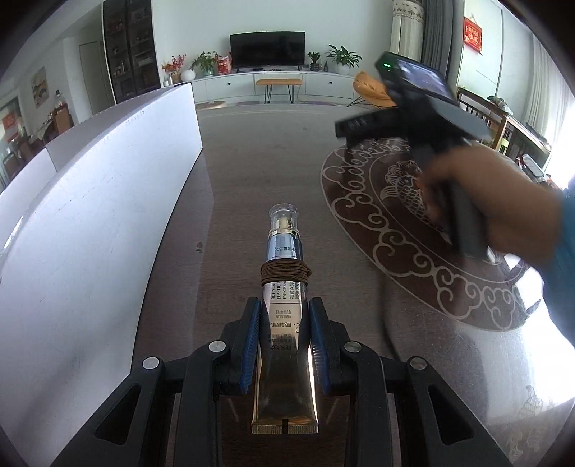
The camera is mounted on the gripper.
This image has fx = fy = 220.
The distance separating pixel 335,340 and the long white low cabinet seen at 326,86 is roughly 287.7 centimetres.
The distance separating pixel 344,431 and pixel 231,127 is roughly 40.3 centimetres.
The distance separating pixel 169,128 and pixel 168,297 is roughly 15.1 centimetres.
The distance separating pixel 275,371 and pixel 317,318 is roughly 3.0 centimetres.
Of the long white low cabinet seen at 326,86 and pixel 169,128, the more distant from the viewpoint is the long white low cabinet seen at 326,86.
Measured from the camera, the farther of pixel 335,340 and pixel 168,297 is pixel 168,297.
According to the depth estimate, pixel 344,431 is 8.3 centimetres from the camera.
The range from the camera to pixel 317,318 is 9.0 centimetres.
